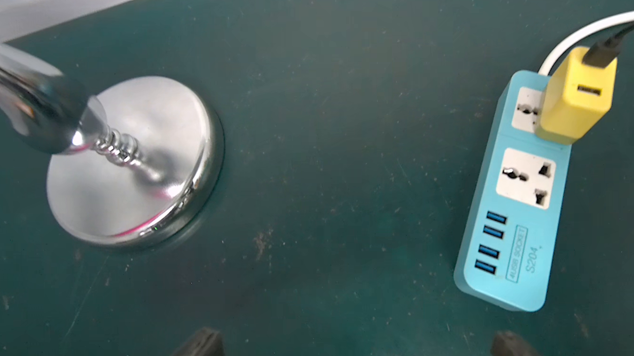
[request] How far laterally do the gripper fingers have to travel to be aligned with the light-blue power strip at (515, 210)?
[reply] Right by 10.4 cm
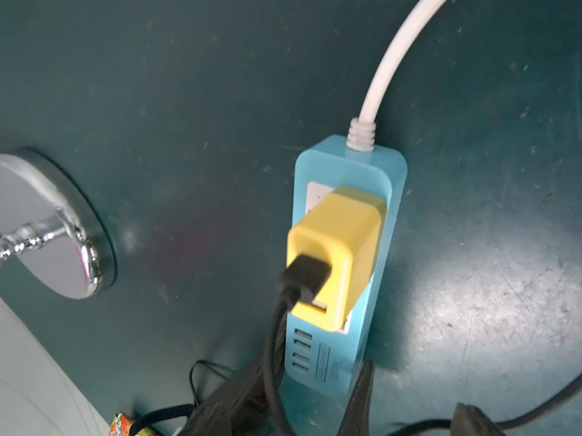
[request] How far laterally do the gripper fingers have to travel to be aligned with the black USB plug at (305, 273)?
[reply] Left by 0.9 cm
